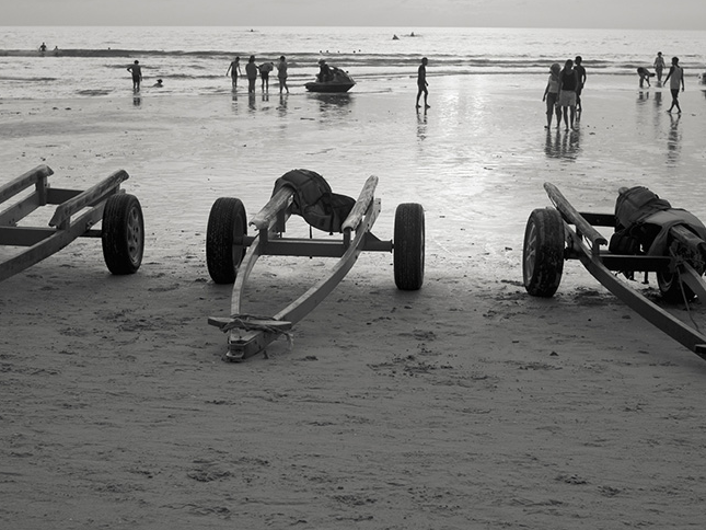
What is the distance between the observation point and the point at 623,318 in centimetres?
763

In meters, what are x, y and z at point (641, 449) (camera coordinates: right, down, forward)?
(1.48, 0.94, 4.93)

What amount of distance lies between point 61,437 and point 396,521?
1.89m

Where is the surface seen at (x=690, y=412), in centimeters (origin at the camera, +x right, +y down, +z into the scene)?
(192, 84, 548)

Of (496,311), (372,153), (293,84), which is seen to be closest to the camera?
(496,311)

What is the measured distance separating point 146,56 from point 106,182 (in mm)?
69638

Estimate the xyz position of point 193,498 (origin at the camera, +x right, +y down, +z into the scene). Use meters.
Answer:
(-0.71, 1.04, 4.27)

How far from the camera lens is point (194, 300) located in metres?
7.91

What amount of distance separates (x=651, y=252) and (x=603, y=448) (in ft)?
10.8

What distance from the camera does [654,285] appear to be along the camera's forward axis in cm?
891

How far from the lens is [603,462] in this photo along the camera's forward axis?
187 inches

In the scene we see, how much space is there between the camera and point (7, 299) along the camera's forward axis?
787cm

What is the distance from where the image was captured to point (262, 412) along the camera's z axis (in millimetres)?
5337

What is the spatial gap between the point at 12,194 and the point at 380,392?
487cm

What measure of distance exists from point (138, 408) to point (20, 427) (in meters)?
0.64

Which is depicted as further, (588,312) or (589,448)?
(588,312)

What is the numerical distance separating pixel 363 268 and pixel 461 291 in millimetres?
1295

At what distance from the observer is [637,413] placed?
546 centimetres

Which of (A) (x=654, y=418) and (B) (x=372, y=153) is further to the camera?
(B) (x=372, y=153)

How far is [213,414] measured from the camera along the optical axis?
5.28 metres

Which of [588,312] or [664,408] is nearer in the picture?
[664,408]

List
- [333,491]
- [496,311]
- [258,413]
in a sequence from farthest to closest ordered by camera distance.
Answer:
[496,311] > [258,413] > [333,491]

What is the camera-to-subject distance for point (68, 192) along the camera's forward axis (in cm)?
991
